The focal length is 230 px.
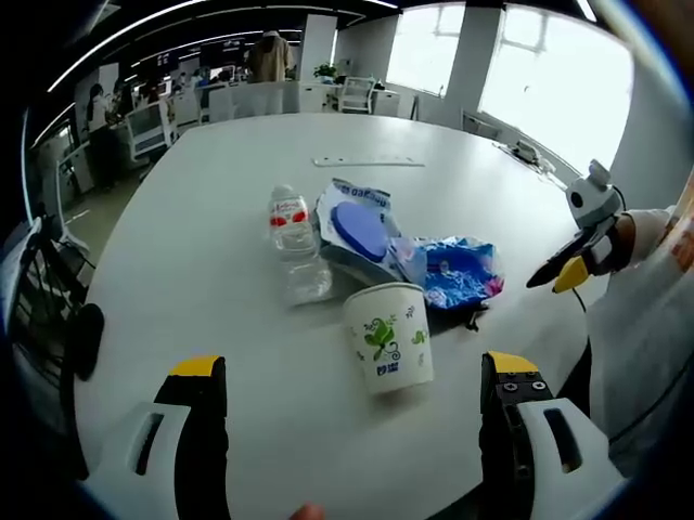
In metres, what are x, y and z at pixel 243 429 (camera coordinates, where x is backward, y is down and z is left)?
(-0.133, 0.143, 0.091)

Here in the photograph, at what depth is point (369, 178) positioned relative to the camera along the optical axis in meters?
0.446

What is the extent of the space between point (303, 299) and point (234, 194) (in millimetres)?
251

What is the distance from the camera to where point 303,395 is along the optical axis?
0.166 meters

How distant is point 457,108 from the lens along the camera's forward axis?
4.346 ft

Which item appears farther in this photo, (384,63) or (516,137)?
(384,63)

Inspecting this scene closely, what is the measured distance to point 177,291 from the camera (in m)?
0.209

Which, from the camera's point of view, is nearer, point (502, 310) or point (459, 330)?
point (459, 330)

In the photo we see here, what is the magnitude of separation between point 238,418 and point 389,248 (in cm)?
24.1

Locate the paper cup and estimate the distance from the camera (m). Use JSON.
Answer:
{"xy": [388, 336], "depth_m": 0.159}

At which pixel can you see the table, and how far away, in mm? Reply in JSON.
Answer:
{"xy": [217, 184], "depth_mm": 373}

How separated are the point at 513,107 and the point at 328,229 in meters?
2.865

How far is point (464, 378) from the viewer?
189mm

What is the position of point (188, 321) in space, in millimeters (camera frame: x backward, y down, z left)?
(-190, 67, 175)

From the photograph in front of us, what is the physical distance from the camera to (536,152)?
111.1 cm

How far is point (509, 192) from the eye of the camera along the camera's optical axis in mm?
574

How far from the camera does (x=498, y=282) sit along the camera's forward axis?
0.245 m

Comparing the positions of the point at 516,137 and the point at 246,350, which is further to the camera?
the point at 516,137

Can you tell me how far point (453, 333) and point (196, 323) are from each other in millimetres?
277
